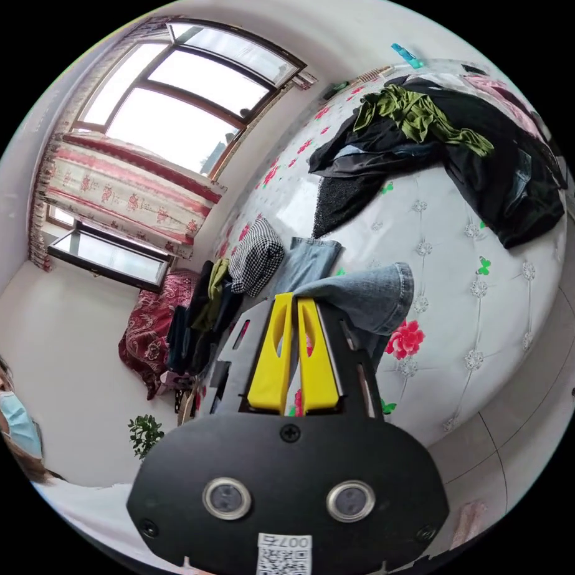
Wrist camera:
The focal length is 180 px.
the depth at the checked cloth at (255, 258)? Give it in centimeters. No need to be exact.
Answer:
65 centimeters
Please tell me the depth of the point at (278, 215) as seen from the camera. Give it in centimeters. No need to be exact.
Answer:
86 centimeters
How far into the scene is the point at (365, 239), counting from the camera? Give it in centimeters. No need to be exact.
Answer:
41 centimeters
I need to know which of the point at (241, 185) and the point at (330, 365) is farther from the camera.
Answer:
The point at (241, 185)
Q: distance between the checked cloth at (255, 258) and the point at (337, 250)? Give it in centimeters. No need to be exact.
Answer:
32 centimeters
